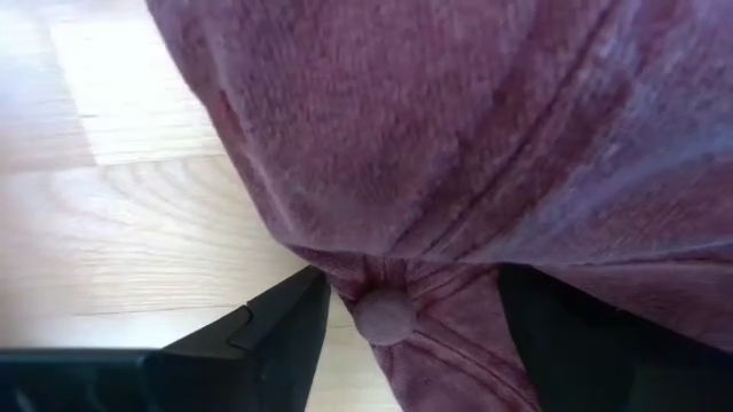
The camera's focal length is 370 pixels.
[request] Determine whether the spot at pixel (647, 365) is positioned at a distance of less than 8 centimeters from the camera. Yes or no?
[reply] yes
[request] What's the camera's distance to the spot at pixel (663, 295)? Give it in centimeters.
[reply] 9.6 centimeters
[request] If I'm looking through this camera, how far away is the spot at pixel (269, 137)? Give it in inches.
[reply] 2.5 inches
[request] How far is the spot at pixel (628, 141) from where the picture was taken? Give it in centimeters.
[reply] 6.1 centimeters
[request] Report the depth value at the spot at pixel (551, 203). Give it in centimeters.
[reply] 6.6 centimeters
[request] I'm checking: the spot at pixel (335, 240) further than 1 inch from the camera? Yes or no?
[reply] yes
